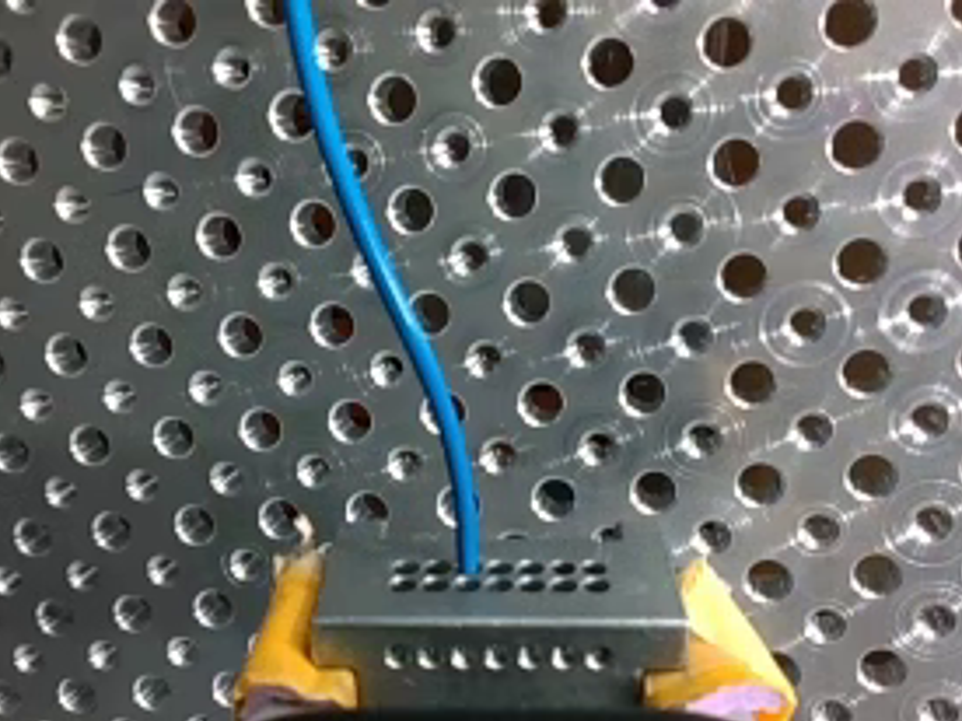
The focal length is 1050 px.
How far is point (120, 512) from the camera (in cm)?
23.4
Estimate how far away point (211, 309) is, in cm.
21.5
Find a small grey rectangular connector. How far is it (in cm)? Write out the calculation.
Position in the image: (536, 635)
Opposite edges: (316, 619), (683, 619)
Size in the image = 683 - 316 = 367 px
Actual size ~ 4.3 cm
Distance = focal length * actual size / size in the image = 1050 * 4.3 / 367 = 12.3 cm
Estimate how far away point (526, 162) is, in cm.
19.4
